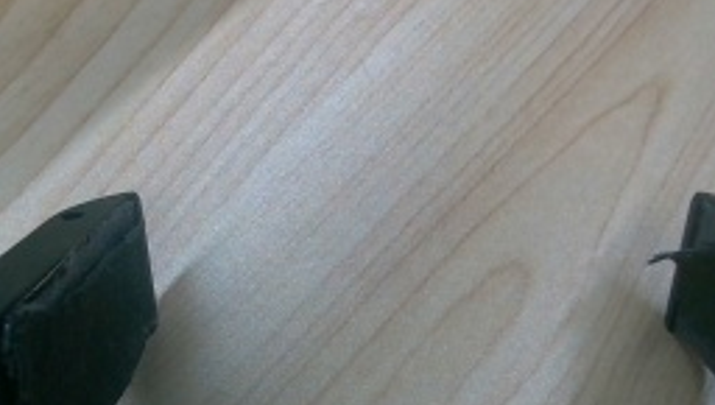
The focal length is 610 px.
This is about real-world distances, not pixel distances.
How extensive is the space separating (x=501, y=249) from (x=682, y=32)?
0.06m

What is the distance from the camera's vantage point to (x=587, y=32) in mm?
125

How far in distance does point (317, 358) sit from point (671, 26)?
0.10m

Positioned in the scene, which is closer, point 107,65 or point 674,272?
point 674,272

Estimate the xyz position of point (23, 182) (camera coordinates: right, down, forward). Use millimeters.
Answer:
(-61, -3, 111)

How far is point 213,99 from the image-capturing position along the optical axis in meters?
0.12

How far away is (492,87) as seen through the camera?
0.12 metres

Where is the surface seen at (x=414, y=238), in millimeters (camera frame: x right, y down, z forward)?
(10, 6, 105)

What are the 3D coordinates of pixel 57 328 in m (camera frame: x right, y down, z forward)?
(-0.032, 0.013, 0.064)

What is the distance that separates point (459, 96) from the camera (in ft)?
0.39

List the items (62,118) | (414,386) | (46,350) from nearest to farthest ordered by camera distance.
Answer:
(46,350) → (414,386) → (62,118)

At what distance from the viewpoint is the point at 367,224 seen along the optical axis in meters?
0.11

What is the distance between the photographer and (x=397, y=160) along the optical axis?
0.11 m

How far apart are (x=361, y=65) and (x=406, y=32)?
0.01m

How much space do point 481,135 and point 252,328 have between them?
5.4 centimetres

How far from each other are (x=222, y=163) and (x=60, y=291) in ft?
0.16

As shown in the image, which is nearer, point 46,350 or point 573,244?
point 46,350

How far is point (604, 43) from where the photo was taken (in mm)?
124

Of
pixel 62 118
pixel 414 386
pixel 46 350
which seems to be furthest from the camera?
pixel 62 118

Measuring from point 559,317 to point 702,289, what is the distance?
26mm

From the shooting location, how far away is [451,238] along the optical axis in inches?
4.12

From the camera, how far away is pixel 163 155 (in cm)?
11.3
